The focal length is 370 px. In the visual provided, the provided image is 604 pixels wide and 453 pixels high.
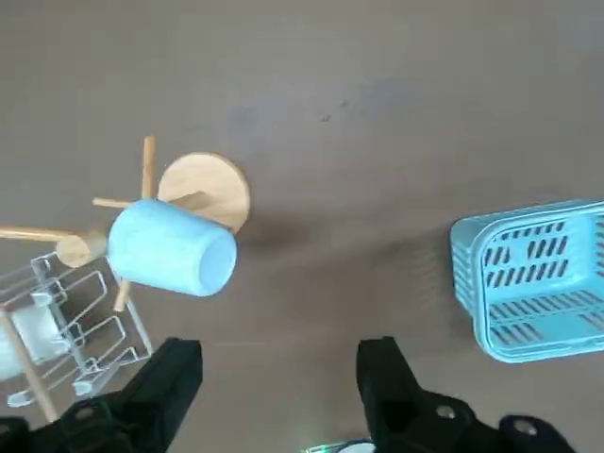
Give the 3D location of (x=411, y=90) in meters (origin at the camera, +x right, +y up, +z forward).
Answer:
(0.167, 0.219, 0.568)

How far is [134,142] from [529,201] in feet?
2.153

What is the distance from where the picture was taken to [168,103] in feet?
1.888

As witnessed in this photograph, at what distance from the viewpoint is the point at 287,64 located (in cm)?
56.2

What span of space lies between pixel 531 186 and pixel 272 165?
42.8cm

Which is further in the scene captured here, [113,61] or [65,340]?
[113,61]

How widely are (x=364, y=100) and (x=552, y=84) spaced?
0.293 metres

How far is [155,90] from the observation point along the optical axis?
0.572 metres

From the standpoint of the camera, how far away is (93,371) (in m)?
0.668

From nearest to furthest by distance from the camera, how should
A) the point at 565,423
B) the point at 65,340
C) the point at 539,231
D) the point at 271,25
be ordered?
1. the point at 65,340
2. the point at 271,25
3. the point at 539,231
4. the point at 565,423

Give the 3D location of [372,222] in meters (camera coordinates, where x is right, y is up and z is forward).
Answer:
(0.113, 0.014, 0.611)

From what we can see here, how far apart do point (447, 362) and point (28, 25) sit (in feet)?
2.906

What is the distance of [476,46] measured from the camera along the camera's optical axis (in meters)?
0.553

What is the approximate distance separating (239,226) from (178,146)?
0.161 m

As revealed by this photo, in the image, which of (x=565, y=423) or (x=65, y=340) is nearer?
(x=65, y=340)

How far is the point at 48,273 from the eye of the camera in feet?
2.076

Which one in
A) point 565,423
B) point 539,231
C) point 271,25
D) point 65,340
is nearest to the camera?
point 65,340

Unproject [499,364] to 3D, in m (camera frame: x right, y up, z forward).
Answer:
(0.357, -0.246, 0.663)

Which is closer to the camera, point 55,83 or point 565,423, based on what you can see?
point 55,83

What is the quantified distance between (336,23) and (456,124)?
0.797ft

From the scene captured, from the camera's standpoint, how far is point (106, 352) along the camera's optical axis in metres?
0.665

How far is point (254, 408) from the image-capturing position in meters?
0.688

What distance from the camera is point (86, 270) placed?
63.3 cm
